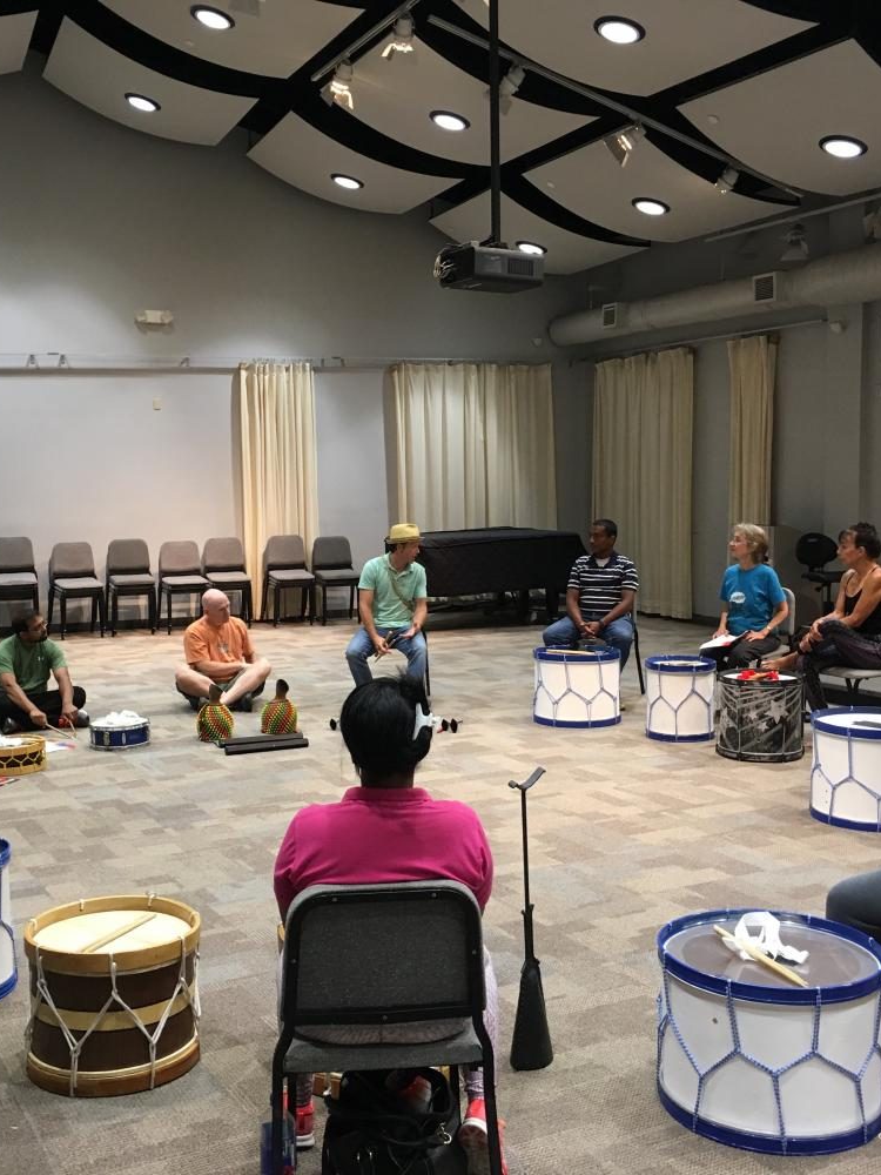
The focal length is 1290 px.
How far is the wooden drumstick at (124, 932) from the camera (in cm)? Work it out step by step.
Endpoints: (85, 953), (155, 912)
Physical size ≈ 19.9 cm
Size in pixels = sqrt((155 - 85)^2 + (953 - 912)^2) = 81 px
Depth = focal length * physical size / size in pixels = 1290 * 19.9 / 81 = 316.9 cm
